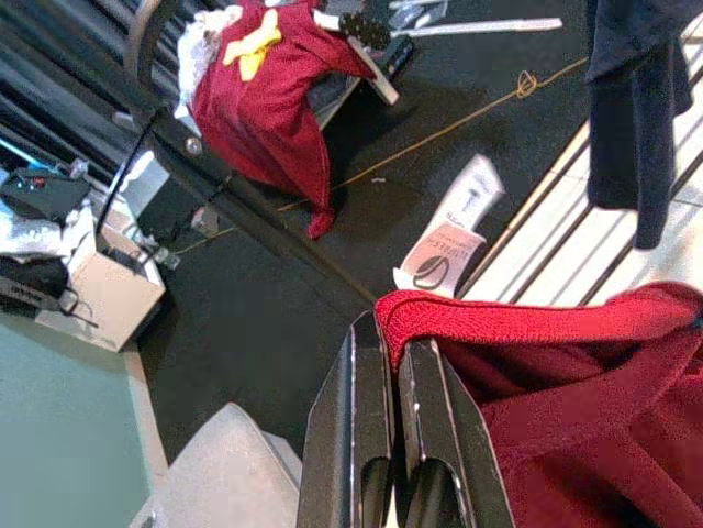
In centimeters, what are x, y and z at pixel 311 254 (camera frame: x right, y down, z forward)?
(-3.8, -0.4, 41.0)

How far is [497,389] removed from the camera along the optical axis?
0.346ft

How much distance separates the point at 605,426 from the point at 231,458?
856 mm

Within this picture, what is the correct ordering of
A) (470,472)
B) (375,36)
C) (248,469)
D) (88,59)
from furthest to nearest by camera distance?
1. (375,36)
2. (248,469)
3. (88,59)
4. (470,472)

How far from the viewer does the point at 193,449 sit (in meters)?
0.902

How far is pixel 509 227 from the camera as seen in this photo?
109.9cm

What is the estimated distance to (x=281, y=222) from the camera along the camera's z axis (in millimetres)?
375

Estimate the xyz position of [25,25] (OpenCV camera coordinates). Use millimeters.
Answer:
(-174, -124, 236)

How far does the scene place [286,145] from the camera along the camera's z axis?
1.370 m

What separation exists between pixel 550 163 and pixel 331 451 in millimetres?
1200

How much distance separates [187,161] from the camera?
313 mm

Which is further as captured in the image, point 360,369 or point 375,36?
point 375,36

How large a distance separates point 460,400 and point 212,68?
73.02 inches

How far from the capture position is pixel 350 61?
4.454 ft

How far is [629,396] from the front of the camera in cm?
11.0

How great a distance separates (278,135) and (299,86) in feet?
0.528

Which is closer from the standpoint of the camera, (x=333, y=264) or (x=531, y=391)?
(x=531, y=391)

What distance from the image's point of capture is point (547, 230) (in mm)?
1039

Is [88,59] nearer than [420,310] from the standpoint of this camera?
No

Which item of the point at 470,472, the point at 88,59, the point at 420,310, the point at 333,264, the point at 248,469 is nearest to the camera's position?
the point at 470,472

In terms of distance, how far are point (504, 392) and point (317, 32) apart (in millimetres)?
1447

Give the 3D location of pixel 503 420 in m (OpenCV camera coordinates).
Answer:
(0.036, 0.039, 0.104)
